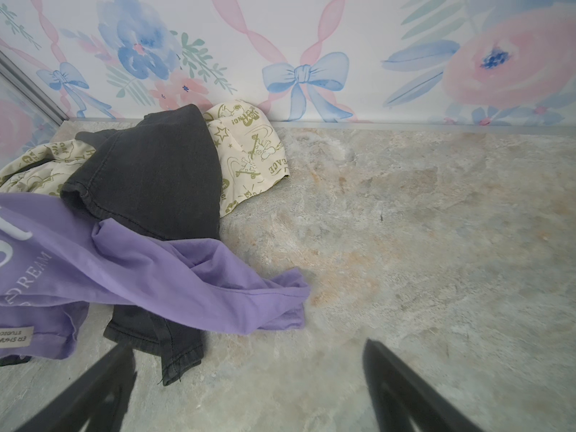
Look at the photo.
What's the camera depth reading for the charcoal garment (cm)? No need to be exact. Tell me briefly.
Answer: The charcoal garment is at a depth of 32cm.
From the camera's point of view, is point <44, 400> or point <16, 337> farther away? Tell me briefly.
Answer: Between point <16, 337> and point <44, 400>, the more distant from the lens is point <44, 400>.
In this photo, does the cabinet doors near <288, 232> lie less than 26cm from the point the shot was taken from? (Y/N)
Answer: I don't see any cabinet doors in this image.
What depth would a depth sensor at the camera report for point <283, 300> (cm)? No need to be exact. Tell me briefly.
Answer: Seen from the camera, point <283, 300> lies at a depth of 30cm.
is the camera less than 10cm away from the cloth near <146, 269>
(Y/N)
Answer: N.
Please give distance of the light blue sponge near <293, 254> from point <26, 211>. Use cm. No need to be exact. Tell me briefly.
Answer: I can't find the light blue sponge in this picture.
